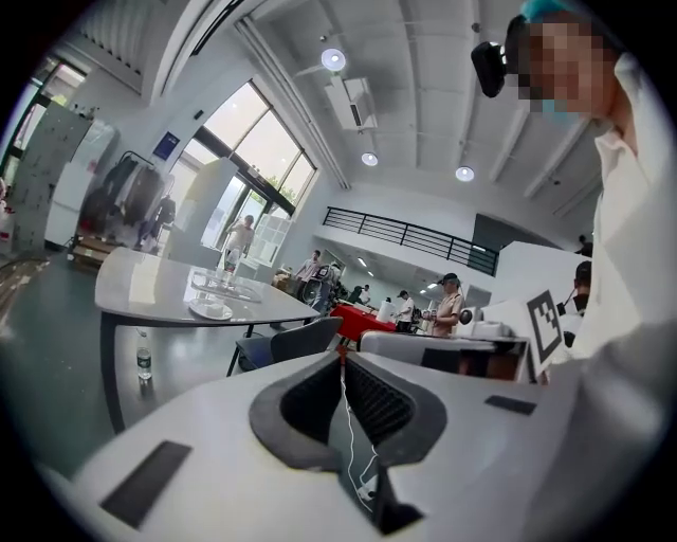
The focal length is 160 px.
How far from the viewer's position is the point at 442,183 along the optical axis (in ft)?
15.031

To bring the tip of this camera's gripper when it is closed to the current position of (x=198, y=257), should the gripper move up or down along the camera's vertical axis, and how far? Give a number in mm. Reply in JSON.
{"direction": "up", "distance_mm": 222}

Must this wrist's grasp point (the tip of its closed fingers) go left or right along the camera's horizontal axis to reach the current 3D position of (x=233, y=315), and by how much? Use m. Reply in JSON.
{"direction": "left", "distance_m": 0.406}

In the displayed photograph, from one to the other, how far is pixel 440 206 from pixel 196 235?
6.092 m

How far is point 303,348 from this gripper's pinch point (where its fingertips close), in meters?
0.710

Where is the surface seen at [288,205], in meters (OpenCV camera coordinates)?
(-1.625, -2.016, 4.591)

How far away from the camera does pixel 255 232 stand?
11.775 feet

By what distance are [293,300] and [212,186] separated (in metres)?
1.796

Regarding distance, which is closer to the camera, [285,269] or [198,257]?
[198,257]

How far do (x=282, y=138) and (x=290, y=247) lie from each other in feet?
10.723

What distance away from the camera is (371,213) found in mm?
5238

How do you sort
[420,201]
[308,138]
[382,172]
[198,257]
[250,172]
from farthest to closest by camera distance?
[382,172]
[420,201]
[308,138]
[250,172]
[198,257]

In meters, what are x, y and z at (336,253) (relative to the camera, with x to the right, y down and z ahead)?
(-0.174, -0.788, 7.164)

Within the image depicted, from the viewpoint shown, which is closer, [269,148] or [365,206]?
[269,148]

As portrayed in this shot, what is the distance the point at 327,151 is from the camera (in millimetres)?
4349

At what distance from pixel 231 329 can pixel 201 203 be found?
63.34 inches

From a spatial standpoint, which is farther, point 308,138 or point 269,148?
point 308,138

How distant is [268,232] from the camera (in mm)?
3487

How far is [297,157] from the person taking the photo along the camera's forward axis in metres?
4.229

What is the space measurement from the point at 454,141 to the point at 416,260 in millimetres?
3820

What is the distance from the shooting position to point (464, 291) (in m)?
3.614

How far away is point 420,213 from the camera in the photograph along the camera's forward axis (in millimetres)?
4690

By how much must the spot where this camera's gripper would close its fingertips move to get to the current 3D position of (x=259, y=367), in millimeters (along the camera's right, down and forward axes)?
(-420, 441, 575)

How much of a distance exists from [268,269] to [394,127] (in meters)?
5.347

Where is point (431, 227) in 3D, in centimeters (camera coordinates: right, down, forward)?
(281.6, -136.9, 448.5)

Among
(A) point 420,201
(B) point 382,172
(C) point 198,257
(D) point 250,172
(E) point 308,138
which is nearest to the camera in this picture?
(C) point 198,257

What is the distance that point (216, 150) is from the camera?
7.671ft
